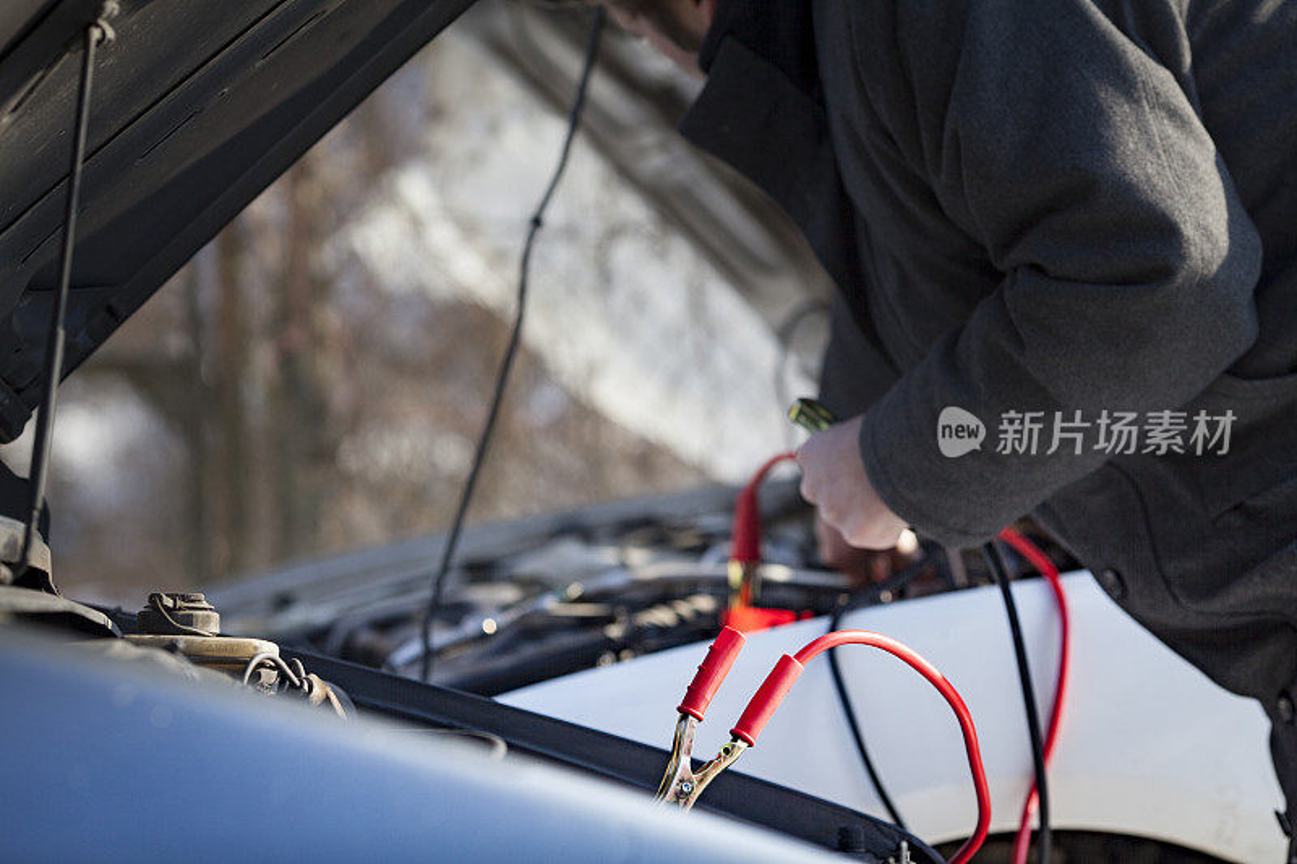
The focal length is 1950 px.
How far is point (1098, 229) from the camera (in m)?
2.129
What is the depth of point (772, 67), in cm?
251.7
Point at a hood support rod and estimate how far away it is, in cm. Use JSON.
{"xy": [62, 295], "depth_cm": 186.7}
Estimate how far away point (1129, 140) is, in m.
2.105
